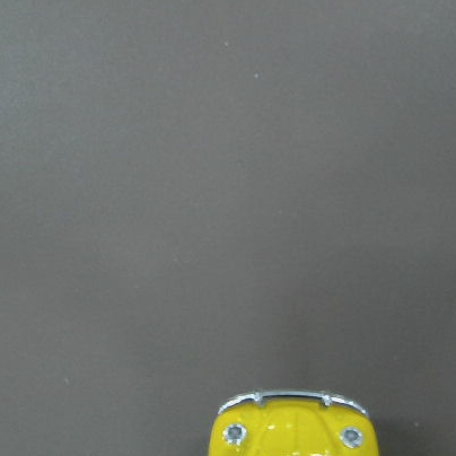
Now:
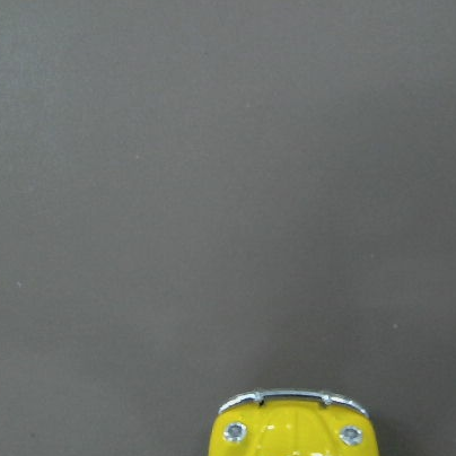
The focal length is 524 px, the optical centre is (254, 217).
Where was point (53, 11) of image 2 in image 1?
[94, 116]
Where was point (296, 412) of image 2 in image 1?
moved
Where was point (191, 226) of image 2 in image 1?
[226, 326]
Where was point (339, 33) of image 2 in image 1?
[366, 141]
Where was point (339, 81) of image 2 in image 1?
[366, 188]
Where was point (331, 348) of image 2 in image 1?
hidden
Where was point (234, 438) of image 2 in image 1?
moved
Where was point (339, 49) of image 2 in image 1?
[366, 157]
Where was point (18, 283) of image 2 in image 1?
[64, 379]
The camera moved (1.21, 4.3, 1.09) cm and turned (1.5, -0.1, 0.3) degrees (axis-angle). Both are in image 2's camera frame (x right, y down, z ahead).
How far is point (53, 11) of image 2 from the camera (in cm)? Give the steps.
Match in image 1: (94, 116)
Lens distortion: small
Corrected for the turn = (94, 116) rotated by (-1.5, 0.1, -0.3) degrees = (95, 131)
Parallax in y = 131 - 11 = 120 px
Pixels from centre = 131 - 217 = -86 px
Depth = (focal length * move down - pixels from centre * move ahead) / parallax = (524 * 4.3 - (-86) * 1.09) / 120 = (2253.2 - (-93.74)) / 120 = 2346.94 / 120 = 19.6 cm
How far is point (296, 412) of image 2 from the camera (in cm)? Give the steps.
Match in image 1: it moved, so can't triangulate
Depth: about 14.1 cm
